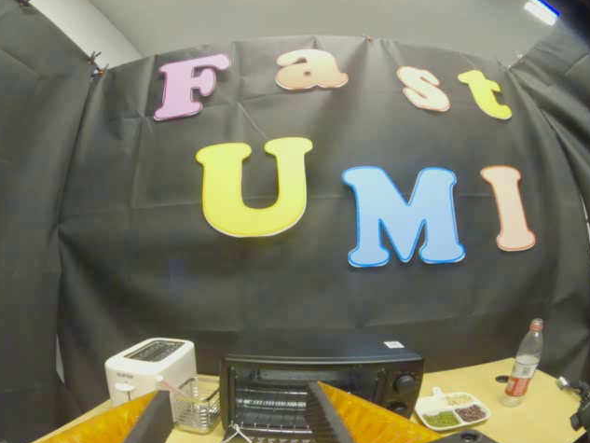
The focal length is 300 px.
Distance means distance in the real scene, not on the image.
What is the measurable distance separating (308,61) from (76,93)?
3.213 feet

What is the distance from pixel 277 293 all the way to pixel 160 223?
0.422 m

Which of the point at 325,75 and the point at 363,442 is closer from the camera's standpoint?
the point at 363,442

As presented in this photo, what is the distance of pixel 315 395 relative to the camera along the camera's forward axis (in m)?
0.123

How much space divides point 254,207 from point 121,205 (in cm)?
43.8

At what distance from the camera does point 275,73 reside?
1003 mm

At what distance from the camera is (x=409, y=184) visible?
2.847ft

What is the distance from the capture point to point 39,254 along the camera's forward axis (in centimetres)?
64.9

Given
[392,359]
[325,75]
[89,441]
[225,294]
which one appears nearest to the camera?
[89,441]

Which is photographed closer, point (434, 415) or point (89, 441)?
point (89, 441)

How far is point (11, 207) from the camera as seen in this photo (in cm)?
57.7

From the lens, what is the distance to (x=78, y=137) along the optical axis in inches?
36.18

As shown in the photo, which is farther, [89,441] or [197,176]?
[197,176]

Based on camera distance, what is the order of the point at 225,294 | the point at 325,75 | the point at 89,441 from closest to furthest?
the point at 89,441, the point at 225,294, the point at 325,75

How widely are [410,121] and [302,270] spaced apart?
0.679m

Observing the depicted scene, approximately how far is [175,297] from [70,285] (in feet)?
1.222

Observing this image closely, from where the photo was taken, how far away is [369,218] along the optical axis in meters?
0.841

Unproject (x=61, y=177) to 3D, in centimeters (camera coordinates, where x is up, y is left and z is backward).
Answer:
(21.1, 80.0, -81.0)

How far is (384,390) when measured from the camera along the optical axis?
0.415 m

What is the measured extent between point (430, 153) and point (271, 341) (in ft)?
2.633

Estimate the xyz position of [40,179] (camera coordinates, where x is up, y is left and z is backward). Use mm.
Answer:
(193, 803, -702)

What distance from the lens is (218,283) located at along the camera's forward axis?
2.607 feet

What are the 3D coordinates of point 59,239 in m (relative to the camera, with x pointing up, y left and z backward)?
(-0.042, 0.767, -0.757)
